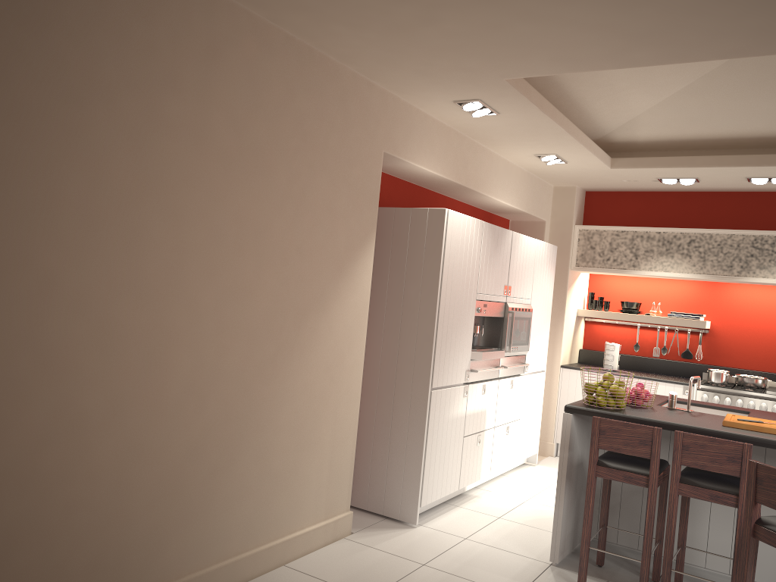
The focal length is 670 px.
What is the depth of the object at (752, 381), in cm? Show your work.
Endpoints: (730, 378), (767, 384)
Real span ≈ 38.7 cm
Span in pixels = √((767 - 730)² + (384 - 378)²) = 37 px
Depth = focal length · real span / span in pixels = 670 · 38.7 / 37 = 700.8 cm
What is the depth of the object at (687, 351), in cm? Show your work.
Endpoints: (687, 330), (691, 359)
Real span ≈ 32.5 cm
Span in pixels = √((691 - 687)² + (359 - 330)²) = 29 px
Depth = focal length · real span / span in pixels = 670 · 32.5 / 29 = 750.9 cm
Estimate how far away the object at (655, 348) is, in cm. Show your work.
Endpoints: (657, 326), (657, 358)
Real span ≈ 36.5 cm
Span in pixels = 358 - 326 = 32 px
Depth = focal length · real span / span in pixels = 670 · 36.5 / 32 = 764.2 cm
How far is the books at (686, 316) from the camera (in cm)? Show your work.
Endpoints: (667, 314), (705, 318)
Real span ≈ 41.7 cm
Span in pixels = √((705 - 667)² + (318 - 314)²) = 38 px
Depth = focal length · real span / span in pixels = 670 · 41.7 / 38 = 735.2 cm
